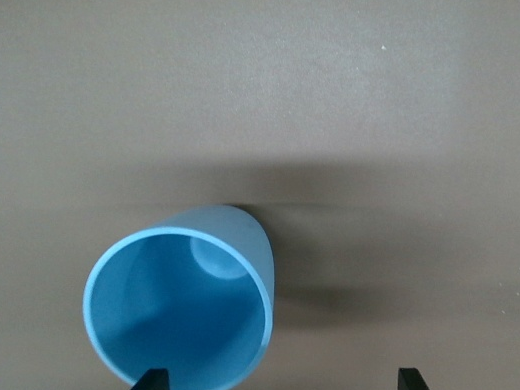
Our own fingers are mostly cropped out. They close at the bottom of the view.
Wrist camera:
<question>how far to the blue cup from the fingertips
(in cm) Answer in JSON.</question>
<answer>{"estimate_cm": 10.7}</answer>
